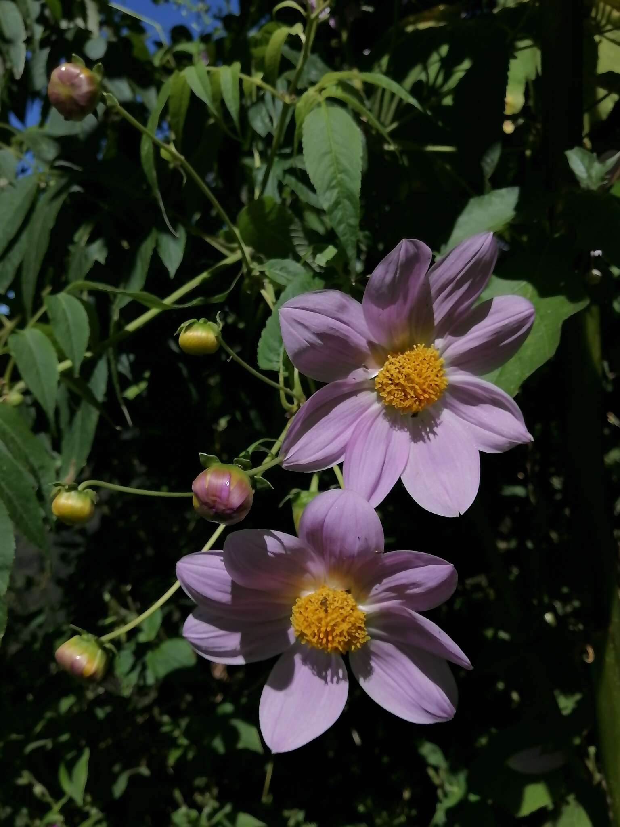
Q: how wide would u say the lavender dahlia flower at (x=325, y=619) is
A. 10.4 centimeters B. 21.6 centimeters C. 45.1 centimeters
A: A. 10.4 centimeters
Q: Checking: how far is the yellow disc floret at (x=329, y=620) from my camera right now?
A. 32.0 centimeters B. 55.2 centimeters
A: A. 32.0 centimeters
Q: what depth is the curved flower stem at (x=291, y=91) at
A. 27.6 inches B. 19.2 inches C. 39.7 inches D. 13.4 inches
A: D. 13.4 inches
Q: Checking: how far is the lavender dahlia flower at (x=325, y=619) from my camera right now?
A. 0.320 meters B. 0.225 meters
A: A. 0.320 meters
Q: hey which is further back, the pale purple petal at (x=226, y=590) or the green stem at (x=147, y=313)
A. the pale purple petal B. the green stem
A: B. the green stem
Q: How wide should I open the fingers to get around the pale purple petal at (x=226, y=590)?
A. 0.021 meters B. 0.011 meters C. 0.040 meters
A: A. 0.021 meters
